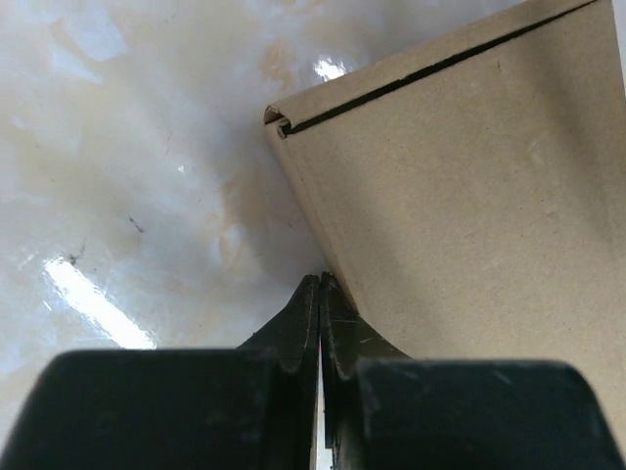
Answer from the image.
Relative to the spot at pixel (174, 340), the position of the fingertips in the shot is higher.
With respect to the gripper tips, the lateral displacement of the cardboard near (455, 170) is 1.4 in to the right.
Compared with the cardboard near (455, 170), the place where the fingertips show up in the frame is lower.
